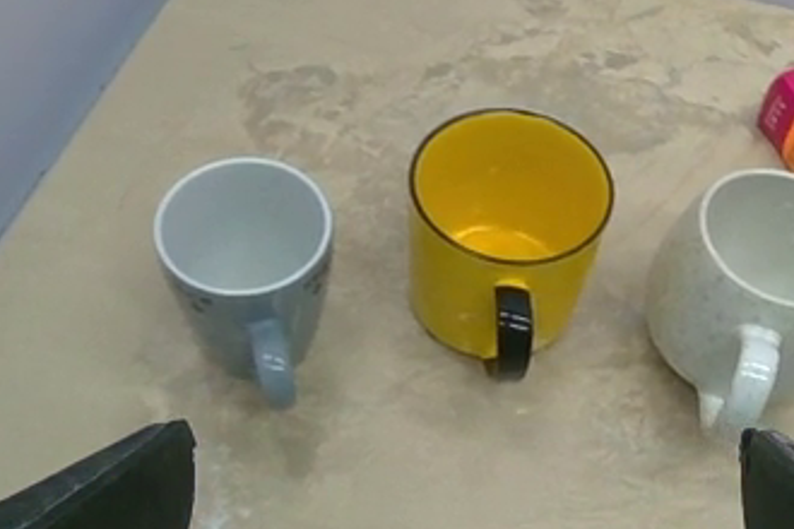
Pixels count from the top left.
What's the spacing between the jaw tips and the glazed yellow mug in mm? A rough figure will do. Leave out the unit. -> 319
whats the distance gripper tips -> the handle near 723,414
I need it in mm. A rough figure will do. Leave out the unit. -> 251
